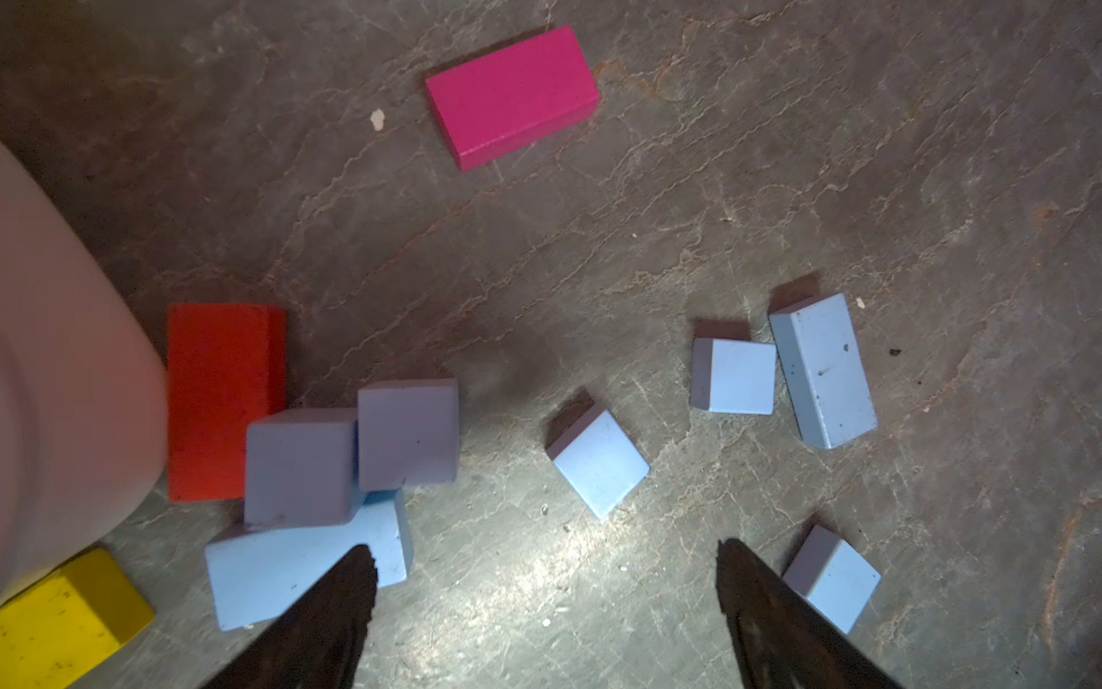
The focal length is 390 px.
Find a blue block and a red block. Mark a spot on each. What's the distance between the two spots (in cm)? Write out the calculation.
Blue block: pixel (813, 326), depth: about 16.9 cm
Red block: pixel (518, 94), depth: about 14.5 cm
Offset in the image plane: about 15.0 cm
Depth offset = 16.9 - 14.5 = 2.4 cm
Distance = sqrt(offset in the image plane^2 + depth offset^2) = sqrt(15.0^2 + 2.4^2) = 15.2 cm
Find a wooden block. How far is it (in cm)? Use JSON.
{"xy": [300, 472], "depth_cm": 11.8}
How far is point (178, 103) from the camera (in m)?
0.137
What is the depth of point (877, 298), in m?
0.193
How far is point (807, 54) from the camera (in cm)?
18.5
